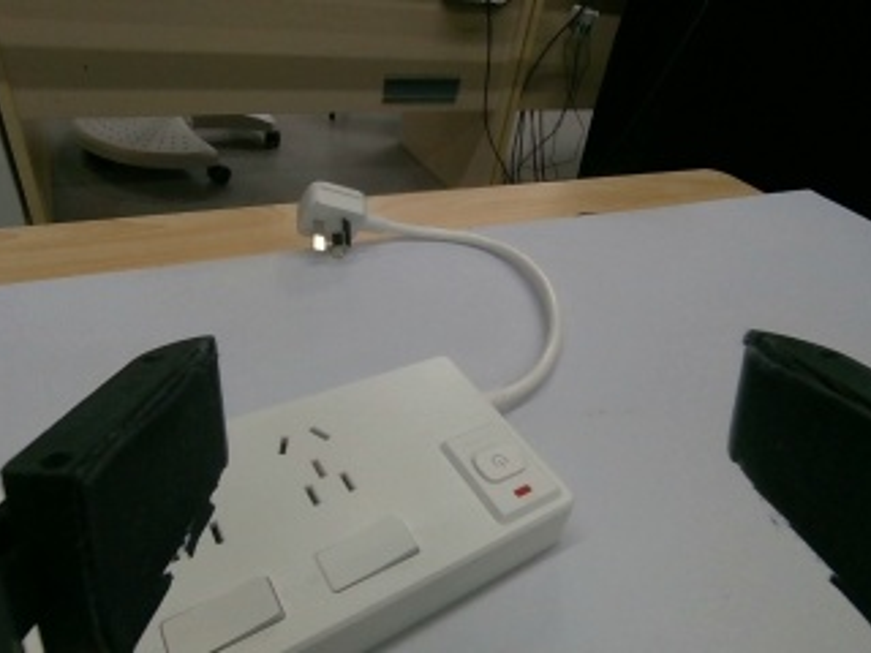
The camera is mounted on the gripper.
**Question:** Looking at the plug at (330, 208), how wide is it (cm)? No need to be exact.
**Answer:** 3 centimeters

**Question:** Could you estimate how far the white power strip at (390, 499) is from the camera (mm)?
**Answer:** 196 millimeters

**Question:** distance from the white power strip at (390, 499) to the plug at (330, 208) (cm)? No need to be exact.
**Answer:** 20 centimeters

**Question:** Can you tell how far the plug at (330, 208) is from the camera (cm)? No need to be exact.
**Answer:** 34 centimeters

